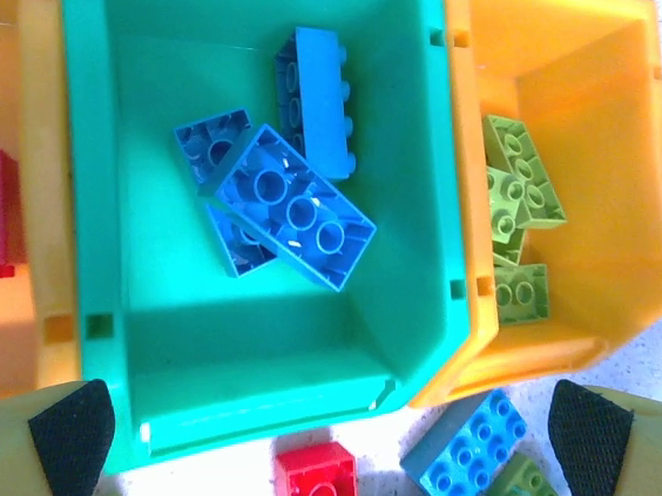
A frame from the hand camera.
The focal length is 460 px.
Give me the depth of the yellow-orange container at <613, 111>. 0.218 m
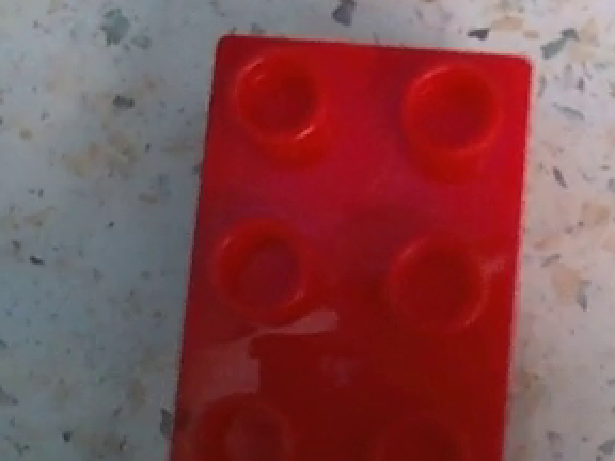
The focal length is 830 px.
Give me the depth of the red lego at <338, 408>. 0.076 m
